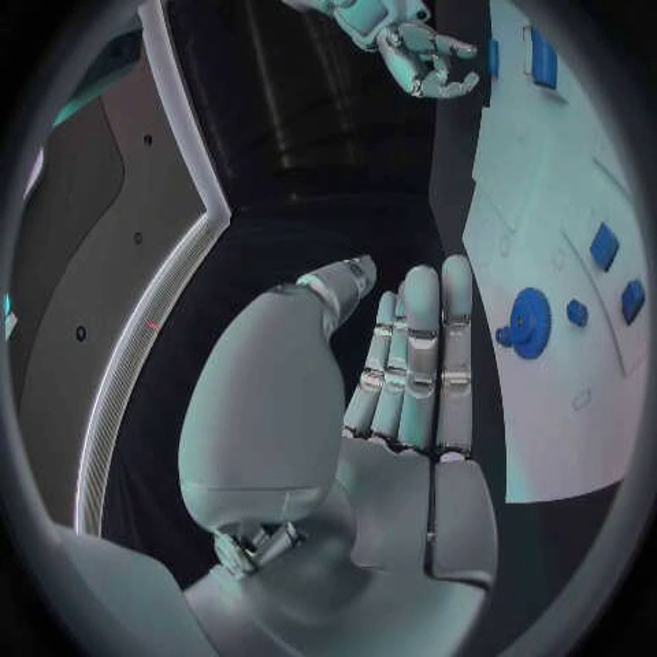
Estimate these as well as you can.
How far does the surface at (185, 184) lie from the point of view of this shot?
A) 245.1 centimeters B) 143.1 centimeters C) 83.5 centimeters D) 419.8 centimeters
B
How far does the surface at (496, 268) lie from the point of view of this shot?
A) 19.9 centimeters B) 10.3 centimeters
A
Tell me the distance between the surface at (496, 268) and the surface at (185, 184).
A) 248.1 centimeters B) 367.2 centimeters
A
